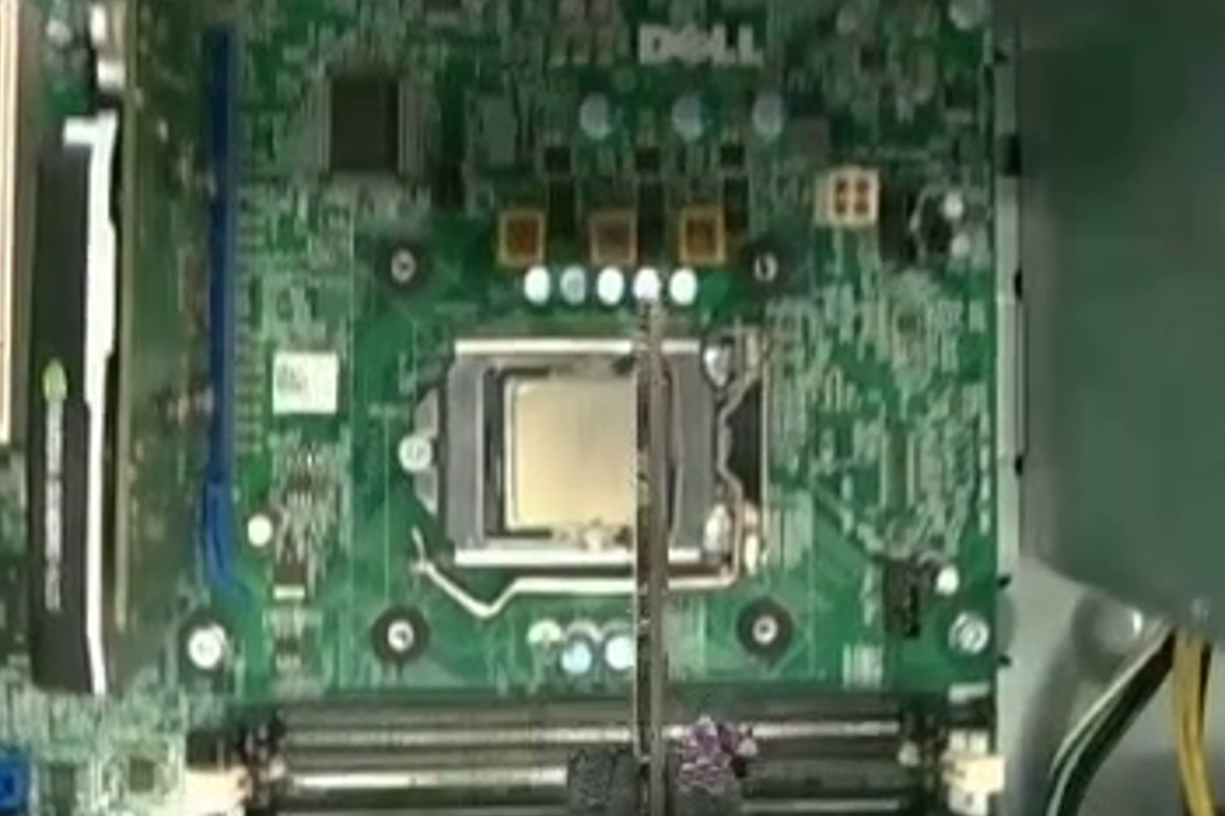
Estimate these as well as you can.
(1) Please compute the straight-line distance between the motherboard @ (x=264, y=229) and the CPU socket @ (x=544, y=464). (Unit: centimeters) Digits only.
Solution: 7.5
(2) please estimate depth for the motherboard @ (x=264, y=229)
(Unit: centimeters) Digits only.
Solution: 28.4
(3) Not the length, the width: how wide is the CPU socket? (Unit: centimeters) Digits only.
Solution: 6.7
